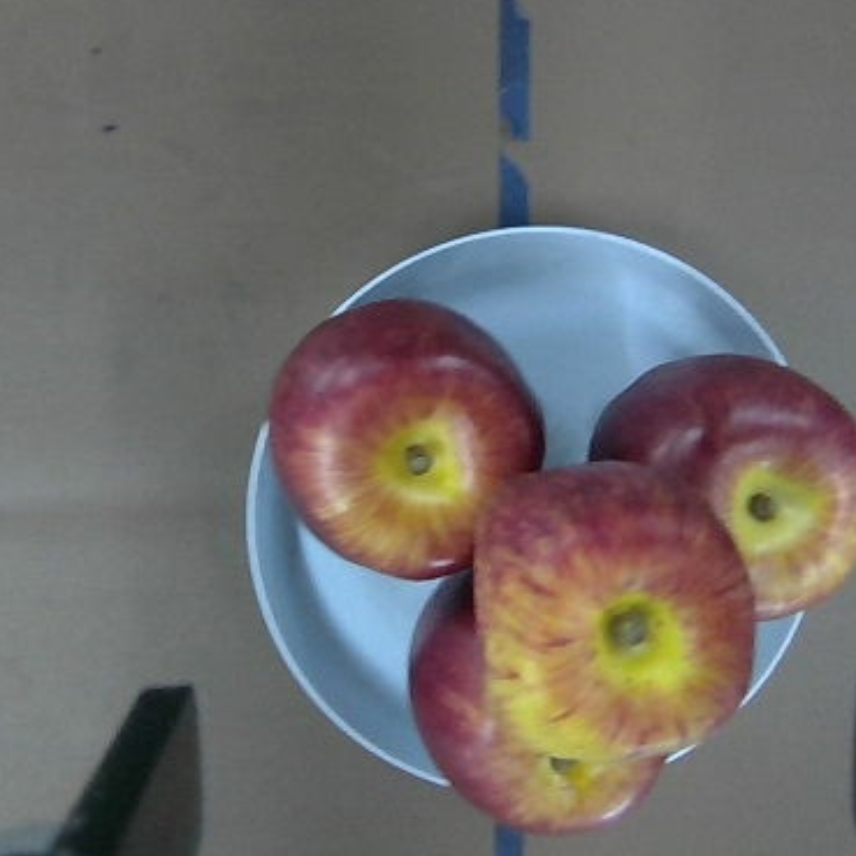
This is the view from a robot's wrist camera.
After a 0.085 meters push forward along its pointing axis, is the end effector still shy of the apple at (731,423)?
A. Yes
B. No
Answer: A
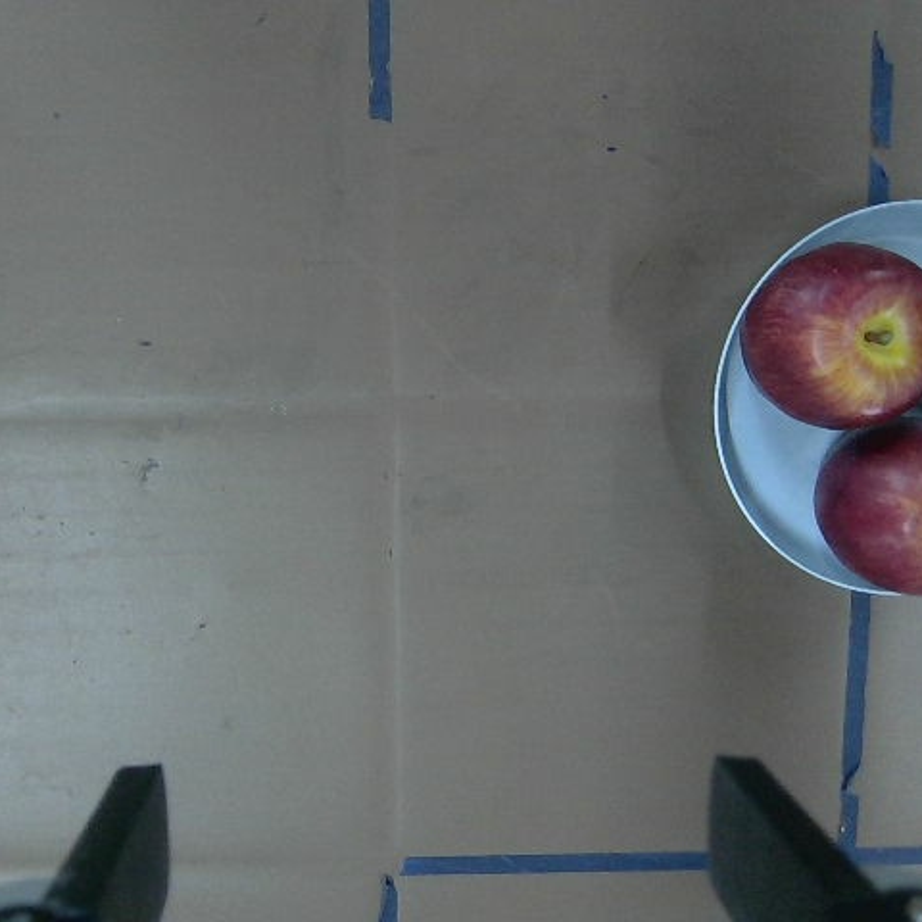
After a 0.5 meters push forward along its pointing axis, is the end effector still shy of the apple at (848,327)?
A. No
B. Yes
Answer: A
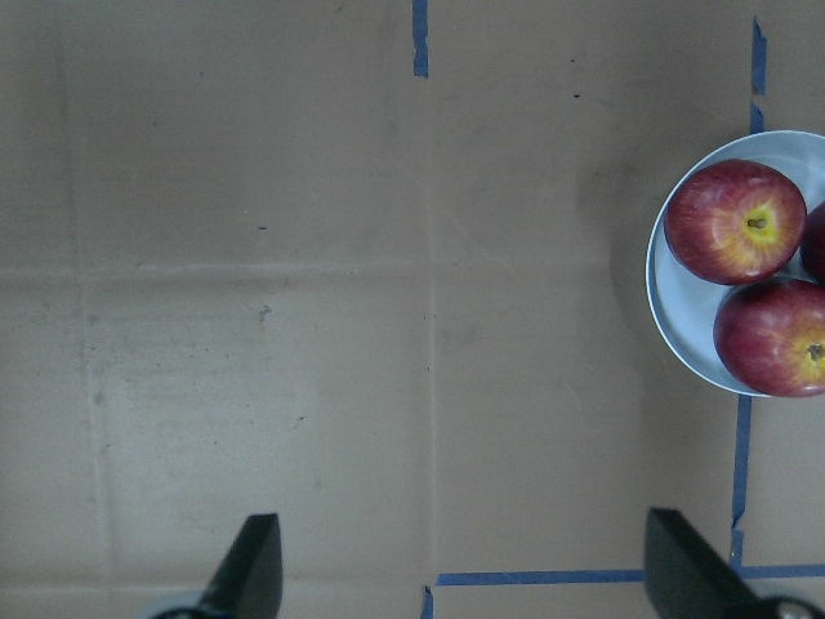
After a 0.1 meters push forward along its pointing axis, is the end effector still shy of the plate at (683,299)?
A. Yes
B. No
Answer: A
